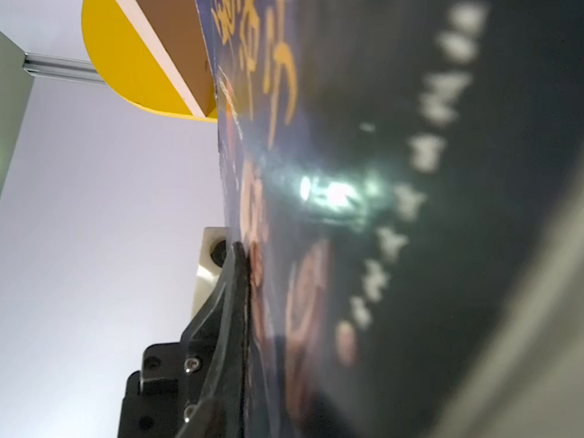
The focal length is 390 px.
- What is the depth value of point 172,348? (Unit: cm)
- 18.7 cm
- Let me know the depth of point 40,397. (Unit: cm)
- 76.5 cm
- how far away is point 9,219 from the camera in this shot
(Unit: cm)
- 81.4 cm
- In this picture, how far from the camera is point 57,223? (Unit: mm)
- 813 mm
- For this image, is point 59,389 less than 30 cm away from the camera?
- no
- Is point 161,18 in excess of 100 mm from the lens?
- yes
